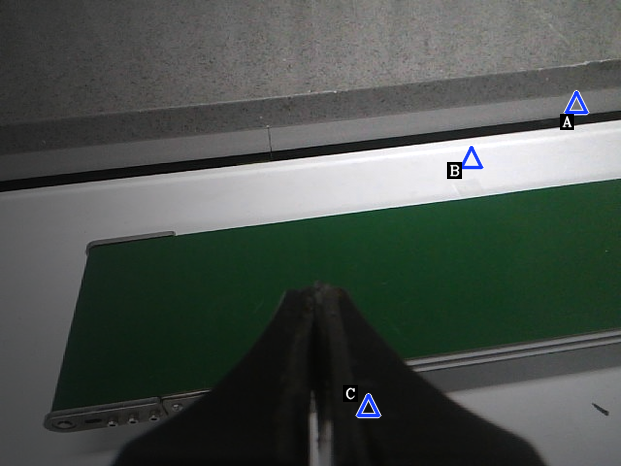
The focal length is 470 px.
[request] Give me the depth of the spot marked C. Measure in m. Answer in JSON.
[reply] {"result_m": 0.068}
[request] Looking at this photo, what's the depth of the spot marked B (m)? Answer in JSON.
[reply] {"result_m": 0.594}
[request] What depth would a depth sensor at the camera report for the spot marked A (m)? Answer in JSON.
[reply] {"result_m": 0.603}
